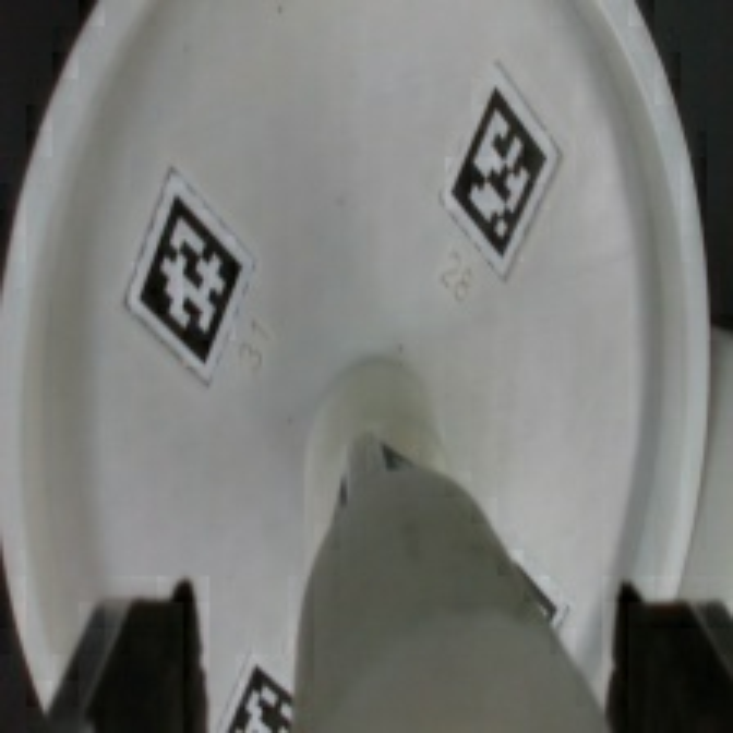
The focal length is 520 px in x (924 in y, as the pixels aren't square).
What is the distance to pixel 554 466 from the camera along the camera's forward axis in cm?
16.7

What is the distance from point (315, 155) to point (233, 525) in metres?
0.067

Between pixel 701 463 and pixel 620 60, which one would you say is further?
pixel 701 463

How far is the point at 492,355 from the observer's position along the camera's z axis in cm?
15.8

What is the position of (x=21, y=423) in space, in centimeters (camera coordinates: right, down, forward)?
(-9.2, 0.9, 13.7)

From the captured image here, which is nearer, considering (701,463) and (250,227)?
(250,227)

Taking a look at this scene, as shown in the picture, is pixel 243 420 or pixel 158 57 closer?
pixel 158 57

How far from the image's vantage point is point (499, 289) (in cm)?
15.4

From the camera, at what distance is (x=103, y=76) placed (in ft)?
0.416

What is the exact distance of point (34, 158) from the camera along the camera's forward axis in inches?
5.01

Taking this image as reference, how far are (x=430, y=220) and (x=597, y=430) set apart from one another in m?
0.069

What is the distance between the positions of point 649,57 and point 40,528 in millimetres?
181

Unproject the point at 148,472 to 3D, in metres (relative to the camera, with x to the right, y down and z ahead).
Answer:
(-0.065, 0.018, 0.151)

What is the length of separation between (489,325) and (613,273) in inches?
1.52

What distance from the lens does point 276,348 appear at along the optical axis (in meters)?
0.149

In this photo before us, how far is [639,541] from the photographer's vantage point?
175 millimetres

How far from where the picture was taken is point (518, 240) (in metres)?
0.152

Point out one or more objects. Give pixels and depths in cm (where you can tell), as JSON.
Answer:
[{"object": "disc", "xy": [328, 197], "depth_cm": 14.2}, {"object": "post", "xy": [443, 541]}]
